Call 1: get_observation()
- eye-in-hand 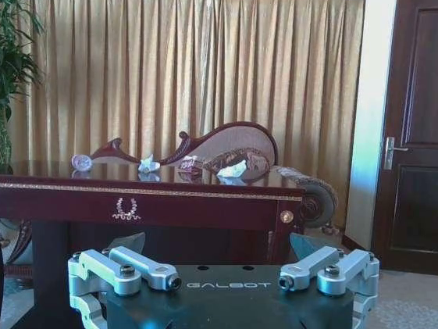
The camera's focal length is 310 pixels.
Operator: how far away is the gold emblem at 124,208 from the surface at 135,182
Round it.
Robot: 0.1 metres
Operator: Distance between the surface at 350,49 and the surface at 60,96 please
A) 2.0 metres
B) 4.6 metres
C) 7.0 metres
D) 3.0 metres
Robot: D
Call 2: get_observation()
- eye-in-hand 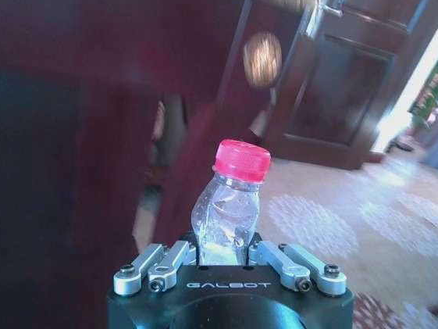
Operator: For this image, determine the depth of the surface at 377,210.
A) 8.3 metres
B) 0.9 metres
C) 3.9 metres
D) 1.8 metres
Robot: D
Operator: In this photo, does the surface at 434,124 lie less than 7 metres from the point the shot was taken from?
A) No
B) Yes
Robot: B
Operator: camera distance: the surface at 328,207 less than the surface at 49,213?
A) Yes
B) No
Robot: B
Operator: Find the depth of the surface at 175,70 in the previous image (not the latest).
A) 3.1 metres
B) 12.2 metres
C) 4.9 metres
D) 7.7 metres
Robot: A
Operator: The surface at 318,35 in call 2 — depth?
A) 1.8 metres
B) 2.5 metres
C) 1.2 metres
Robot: A
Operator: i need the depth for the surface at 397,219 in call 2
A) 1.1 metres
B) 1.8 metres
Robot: B
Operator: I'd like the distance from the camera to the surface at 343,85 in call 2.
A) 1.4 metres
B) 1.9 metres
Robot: B
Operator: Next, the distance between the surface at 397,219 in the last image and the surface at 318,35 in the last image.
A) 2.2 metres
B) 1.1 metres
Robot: B
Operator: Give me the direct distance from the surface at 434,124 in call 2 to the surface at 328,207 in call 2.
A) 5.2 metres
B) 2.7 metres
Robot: B
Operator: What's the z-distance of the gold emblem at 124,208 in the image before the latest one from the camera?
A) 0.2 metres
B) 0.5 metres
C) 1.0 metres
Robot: C
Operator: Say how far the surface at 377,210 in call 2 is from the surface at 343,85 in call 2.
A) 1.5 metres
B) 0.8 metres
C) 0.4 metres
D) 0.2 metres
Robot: B
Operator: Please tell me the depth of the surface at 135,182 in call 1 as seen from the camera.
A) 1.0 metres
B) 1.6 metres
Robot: A
